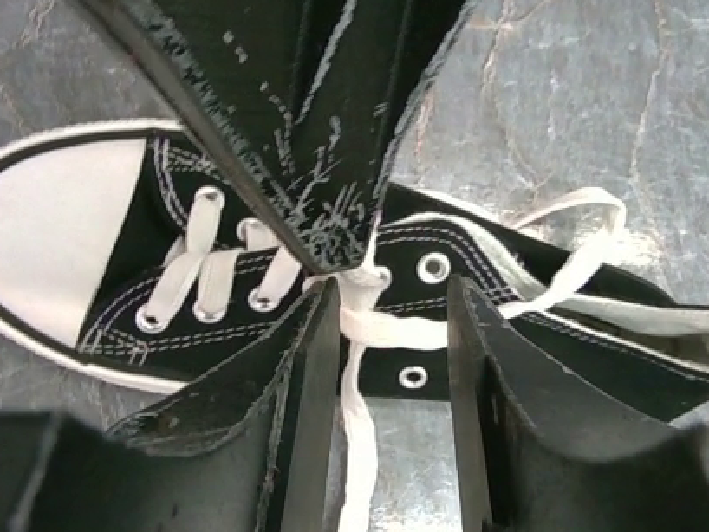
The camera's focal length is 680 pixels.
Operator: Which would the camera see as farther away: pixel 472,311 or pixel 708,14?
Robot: pixel 708,14
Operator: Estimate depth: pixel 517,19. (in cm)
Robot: 27.7 centimetres
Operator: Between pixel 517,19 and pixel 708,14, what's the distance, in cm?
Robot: 9.2 centimetres
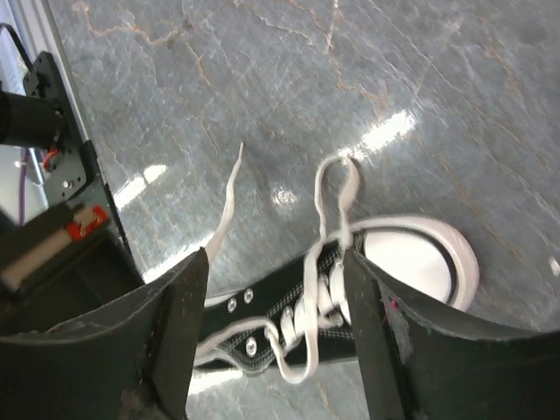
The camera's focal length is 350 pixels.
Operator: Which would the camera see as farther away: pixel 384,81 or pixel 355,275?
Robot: pixel 384,81
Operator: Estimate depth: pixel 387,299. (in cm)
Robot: 9.4 centimetres
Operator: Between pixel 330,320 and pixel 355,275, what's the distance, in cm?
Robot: 11.2 centimetres
